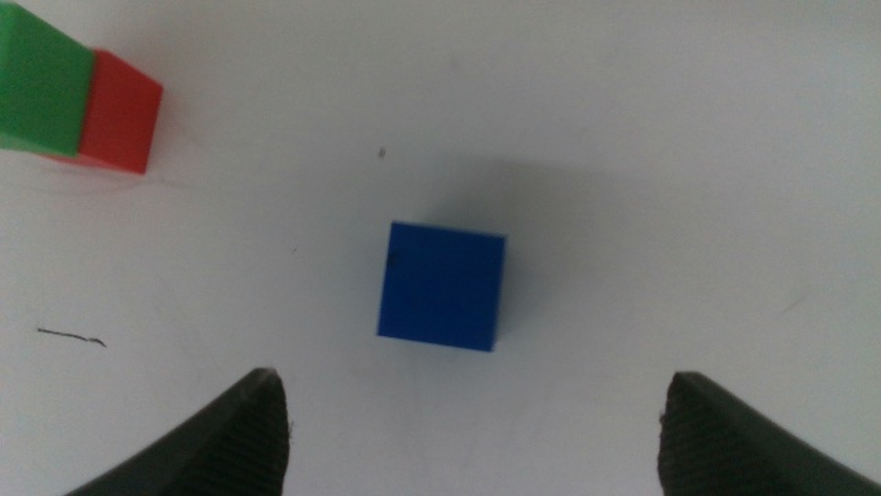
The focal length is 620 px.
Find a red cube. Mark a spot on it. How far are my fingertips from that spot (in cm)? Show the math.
Where the fingertips would meet: pixel (474, 413), depth ≈ 11.9 cm
Red cube: pixel (124, 91), depth ≈ 29.9 cm
Ahead = object depth - fingertip depth = 29.9 - 11.9 = 18.0 cm
Right of the fingertips ≈ -15.7 cm
Down from the fingertips ≈ -10.6 cm
Straight-line distance = √(ahead² + right² + down²) = √(18.0² + (-15.7)² + (-10.6)²) = 26.1 cm
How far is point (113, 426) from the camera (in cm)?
32.2
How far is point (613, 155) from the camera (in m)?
0.312
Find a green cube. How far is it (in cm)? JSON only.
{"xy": [47, 62], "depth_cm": 25.2}
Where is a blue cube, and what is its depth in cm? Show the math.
Position in the image: (442, 288)
Opposite edges: (384, 279), (499, 294)
Apparent size = √((499 - 384)² + (294 - 279)²) = 116 px
Real size ≈ 4.8 cm
Depth = focal length · real size / apparent size = 620 · 4.8 / 116 = 25.7 cm
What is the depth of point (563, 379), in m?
0.305
